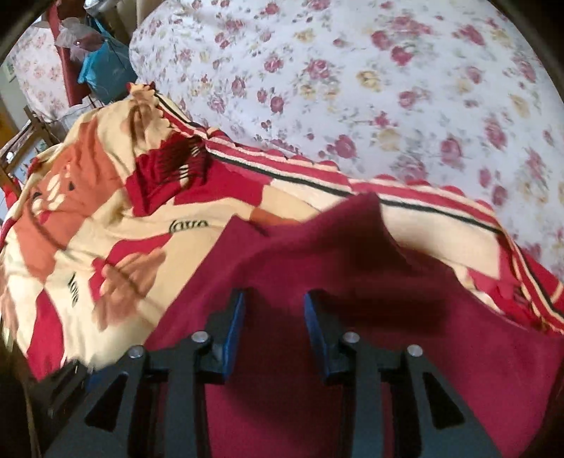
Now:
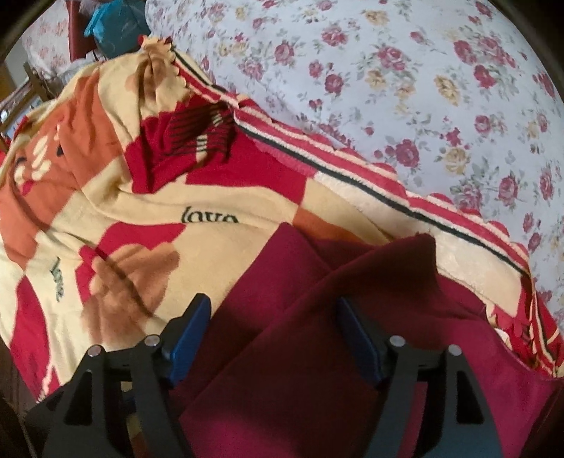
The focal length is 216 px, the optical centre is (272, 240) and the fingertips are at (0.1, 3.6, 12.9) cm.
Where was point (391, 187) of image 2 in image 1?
[334, 178]
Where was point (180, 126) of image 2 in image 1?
[166, 159]
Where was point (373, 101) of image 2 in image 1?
[308, 111]
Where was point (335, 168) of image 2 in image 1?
[287, 173]
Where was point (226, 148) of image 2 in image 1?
[203, 172]
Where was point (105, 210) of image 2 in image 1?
[112, 231]
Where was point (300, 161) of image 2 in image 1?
[259, 173]
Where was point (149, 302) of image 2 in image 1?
[143, 288]
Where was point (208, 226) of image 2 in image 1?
[187, 231]
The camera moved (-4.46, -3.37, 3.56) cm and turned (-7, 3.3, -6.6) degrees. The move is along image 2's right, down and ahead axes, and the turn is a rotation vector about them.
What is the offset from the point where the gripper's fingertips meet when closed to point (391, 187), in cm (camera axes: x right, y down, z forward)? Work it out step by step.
In image 1: (334, 178)
Lens distortion: too large to triangulate
Depth by eye ≈ 16.3 cm
Right of the camera ≈ 10.2 cm
Down from the camera ≈ -4.6 cm
Offset = (right, down, depth) - fingertips = (10.2, -4.6, 16.3) - (0.1, 3.6, 12.9) = (10.1, -8.2, 3.4) cm
Would closing now pinch that exact spot? no
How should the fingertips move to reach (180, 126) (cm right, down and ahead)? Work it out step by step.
In image 1: (166, 159)
Lens distortion: too large to triangulate
Depth by eye ≈ 19.5 cm
Right of the camera ≈ -10.0 cm
Down from the camera ≈ -12.4 cm
Offset = (right, down, depth) - fingertips = (-10.0, -12.4, 19.5) - (0.1, 3.6, 12.9) = (-10.1, -16.0, 6.6) cm
Would closing now pinch that exact spot? no
